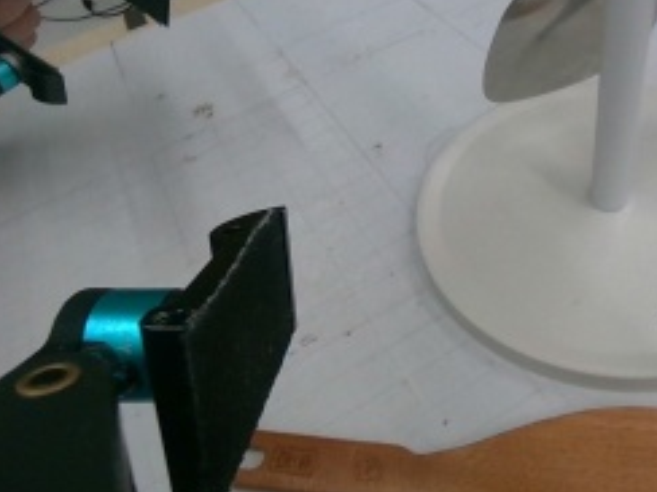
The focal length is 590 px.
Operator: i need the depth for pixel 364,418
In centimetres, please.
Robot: It's 26.8 cm away.
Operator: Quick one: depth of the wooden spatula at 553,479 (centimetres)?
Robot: Close to 22.0 cm.
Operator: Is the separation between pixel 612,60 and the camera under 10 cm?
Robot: no
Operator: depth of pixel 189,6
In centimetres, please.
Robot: 63.4 cm or so.
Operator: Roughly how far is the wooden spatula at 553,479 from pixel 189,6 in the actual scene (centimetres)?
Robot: That's roughly 58.5 cm.
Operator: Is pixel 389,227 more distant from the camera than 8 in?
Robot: yes
